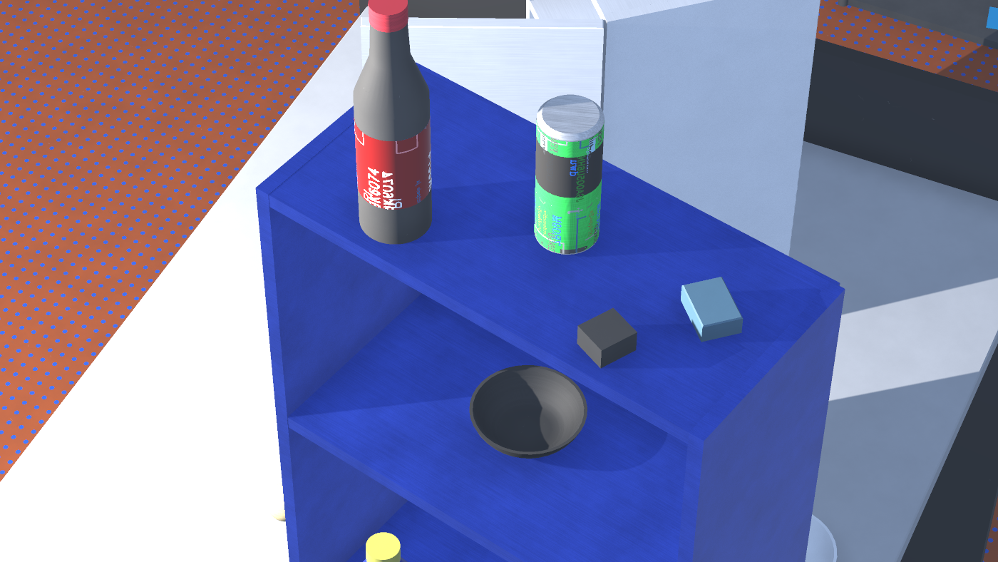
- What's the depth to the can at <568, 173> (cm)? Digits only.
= 201
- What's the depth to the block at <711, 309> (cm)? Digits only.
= 202
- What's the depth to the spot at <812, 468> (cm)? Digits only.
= 221
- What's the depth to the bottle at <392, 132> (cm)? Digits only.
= 200
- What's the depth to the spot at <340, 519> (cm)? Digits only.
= 252
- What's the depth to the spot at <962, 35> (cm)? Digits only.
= 436
